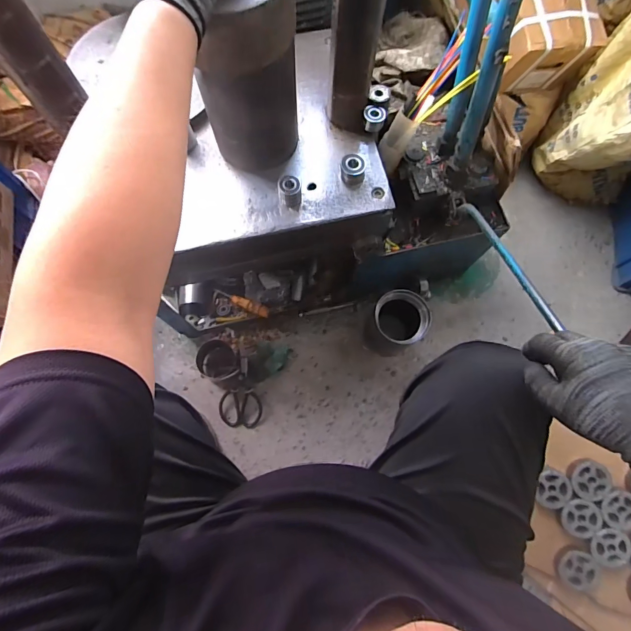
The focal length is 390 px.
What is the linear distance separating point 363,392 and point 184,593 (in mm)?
747

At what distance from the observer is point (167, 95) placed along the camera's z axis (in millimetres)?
296

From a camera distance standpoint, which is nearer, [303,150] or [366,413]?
[303,150]

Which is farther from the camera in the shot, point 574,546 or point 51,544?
point 574,546

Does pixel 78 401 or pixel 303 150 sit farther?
pixel 303 150

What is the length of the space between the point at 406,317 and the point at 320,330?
230 millimetres

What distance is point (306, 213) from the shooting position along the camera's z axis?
23.36 inches

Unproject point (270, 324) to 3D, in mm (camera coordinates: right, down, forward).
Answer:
(-118, 24, 1004)

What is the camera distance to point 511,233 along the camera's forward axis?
3.740 ft

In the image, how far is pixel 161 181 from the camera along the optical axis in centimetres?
28.1

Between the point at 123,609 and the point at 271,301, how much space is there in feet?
2.60

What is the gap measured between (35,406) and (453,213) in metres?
0.70

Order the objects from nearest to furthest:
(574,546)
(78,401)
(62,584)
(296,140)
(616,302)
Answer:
1. (62,584)
2. (78,401)
3. (296,140)
4. (574,546)
5. (616,302)

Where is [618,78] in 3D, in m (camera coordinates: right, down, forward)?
(0.662, -0.519, 0.844)

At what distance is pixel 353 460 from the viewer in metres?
0.92

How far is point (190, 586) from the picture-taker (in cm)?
24.4

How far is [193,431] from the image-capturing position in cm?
54.5

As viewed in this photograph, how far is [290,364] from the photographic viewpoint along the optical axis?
0.98 m

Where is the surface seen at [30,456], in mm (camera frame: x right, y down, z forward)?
(-144, 71, 194)

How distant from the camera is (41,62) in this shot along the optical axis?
43.9 centimetres

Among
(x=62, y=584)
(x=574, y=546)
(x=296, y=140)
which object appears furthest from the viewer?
(x=574, y=546)

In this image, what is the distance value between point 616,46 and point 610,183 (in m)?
0.36

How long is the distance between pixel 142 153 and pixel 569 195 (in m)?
1.22
